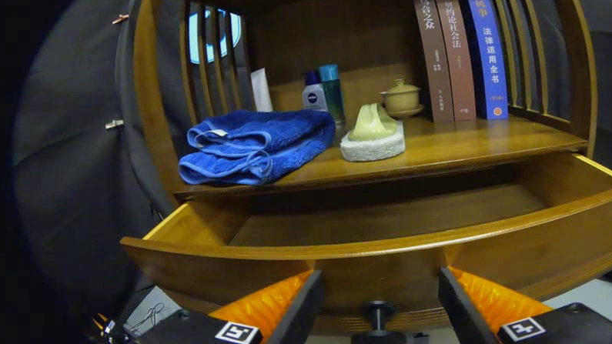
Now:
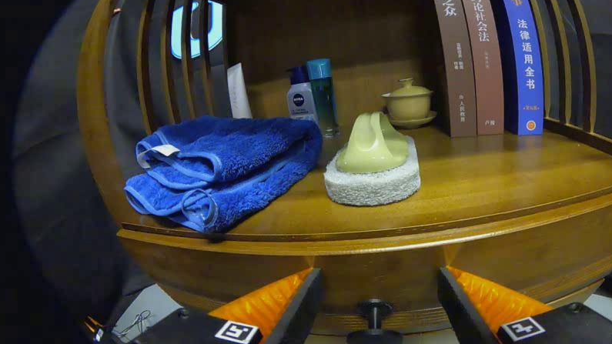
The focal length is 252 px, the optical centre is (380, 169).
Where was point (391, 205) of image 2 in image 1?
[386, 160]
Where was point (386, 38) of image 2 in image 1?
[382, 46]
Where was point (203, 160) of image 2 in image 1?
[254, 136]
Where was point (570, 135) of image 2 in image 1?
[529, 117]
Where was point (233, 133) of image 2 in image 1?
[271, 120]
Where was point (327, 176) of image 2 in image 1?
[342, 144]
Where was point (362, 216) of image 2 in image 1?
[366, 168]
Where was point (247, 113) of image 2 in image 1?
[270, 109]
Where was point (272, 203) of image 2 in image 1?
[304, 165]
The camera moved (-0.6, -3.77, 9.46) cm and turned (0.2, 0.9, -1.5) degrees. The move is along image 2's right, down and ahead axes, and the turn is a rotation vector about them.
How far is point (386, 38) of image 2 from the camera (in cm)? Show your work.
Match in image 1: (382, 46)
Lens distortion: too large to triangulate
Depth: about 39.2 cm
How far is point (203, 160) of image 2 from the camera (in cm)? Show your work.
Match in image 1: (254, 136)
Lens distortion: too large to triangulate
Depth: about 16.6 cm
